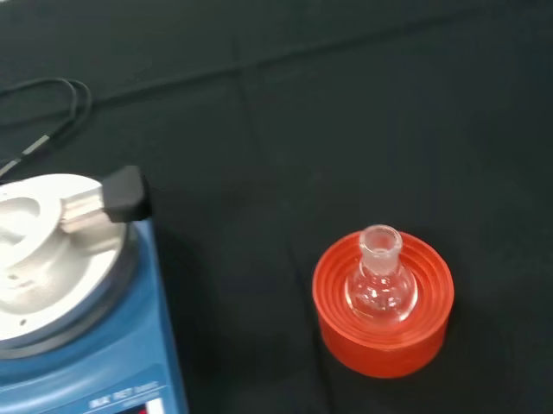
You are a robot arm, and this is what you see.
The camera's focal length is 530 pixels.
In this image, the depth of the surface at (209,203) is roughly 50 cm.
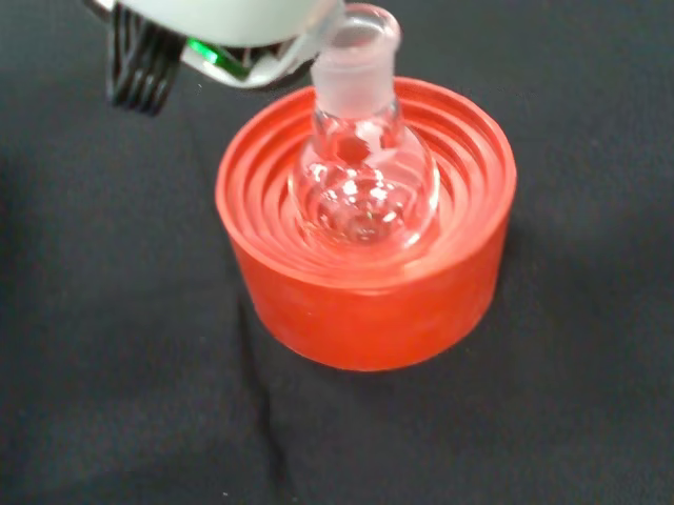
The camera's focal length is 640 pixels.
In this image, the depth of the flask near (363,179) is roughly 19 cm.
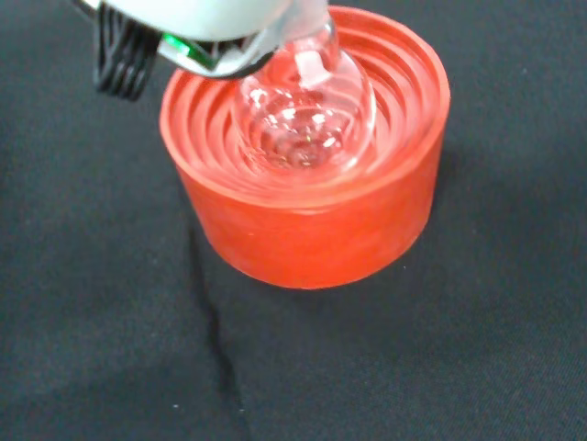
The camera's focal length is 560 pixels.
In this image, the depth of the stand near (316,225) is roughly 17 cm.
